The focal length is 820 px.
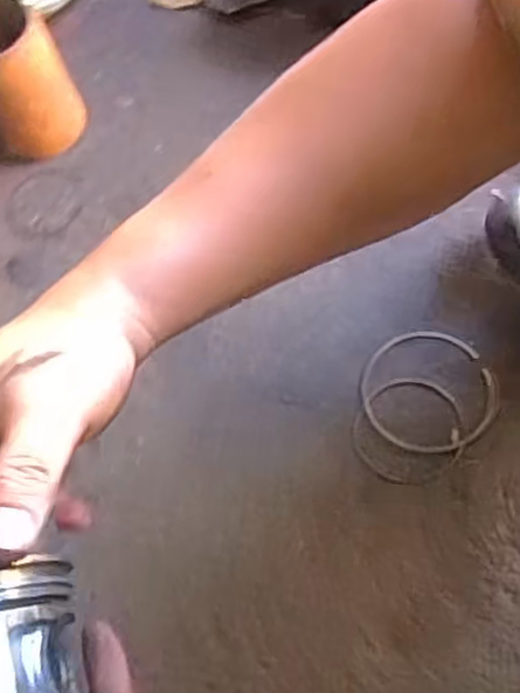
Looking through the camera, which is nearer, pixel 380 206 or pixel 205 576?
pixel 380 206

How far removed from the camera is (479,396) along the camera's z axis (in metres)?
0.760

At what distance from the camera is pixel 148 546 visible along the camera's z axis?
743 millimetres

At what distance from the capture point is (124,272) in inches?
13.21

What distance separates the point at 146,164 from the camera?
934mm

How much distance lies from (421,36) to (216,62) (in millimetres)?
674

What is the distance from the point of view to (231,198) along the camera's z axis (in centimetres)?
34.5

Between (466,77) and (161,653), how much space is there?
54.8cm

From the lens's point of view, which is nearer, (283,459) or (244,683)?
(244,683)

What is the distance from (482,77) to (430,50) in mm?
24

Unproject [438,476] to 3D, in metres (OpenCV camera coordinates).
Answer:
(0.161, 0.117, 0.734)

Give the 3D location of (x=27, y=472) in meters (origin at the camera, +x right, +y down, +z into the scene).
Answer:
(-0.077, 0.042, 0.273)

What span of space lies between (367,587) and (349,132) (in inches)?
18.60

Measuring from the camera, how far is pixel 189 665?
69.6cm

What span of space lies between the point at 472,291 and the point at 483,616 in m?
0.301

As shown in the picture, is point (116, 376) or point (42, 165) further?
point (42, 165)

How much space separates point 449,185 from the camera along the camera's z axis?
0.367m

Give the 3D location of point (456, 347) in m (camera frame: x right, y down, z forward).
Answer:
(0.189, 0.001, 0.781)

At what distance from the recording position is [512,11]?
13.09 inches

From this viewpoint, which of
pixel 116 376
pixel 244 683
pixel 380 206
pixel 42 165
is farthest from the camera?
pixel 42 165

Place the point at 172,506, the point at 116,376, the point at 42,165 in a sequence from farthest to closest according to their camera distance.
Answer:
the point at 42,165, the point at 172,506, the point at 116,376

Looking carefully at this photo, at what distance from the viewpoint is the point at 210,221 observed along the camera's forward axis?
345 mm

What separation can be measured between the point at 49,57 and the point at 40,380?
0.647 meters
